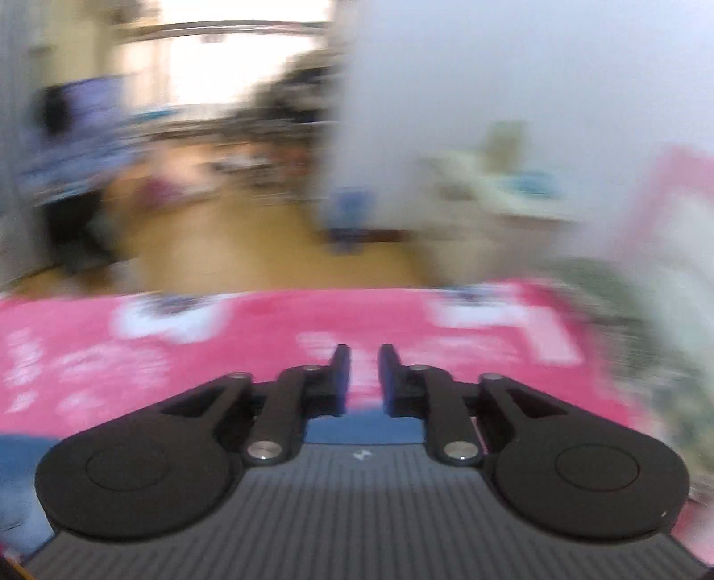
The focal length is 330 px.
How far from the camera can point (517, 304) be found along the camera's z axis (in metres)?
0.566

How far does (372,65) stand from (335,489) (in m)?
1.286

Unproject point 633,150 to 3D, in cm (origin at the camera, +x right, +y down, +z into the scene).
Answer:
(85.6, -44.0, 72.8)

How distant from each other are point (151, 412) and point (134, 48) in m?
3.081

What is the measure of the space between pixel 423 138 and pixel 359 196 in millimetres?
354

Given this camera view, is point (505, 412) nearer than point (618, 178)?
Yes

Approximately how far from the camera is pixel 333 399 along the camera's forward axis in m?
0.089

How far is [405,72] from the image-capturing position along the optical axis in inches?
40.97

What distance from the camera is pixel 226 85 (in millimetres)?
2140

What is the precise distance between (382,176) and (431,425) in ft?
4.331

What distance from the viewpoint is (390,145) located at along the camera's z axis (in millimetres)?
1219

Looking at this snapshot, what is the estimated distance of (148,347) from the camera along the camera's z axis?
1.318 ft

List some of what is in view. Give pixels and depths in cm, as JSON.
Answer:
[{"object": "pink bedspread", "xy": [250, 326], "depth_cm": 45.8}]

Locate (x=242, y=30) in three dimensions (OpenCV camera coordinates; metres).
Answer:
(-0.951, -2.035, 1.903)

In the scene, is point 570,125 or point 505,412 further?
point 570,125

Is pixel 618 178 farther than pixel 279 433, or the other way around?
pixel 618 178

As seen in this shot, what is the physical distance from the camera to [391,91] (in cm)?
108.8

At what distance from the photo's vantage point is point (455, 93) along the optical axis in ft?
3.634
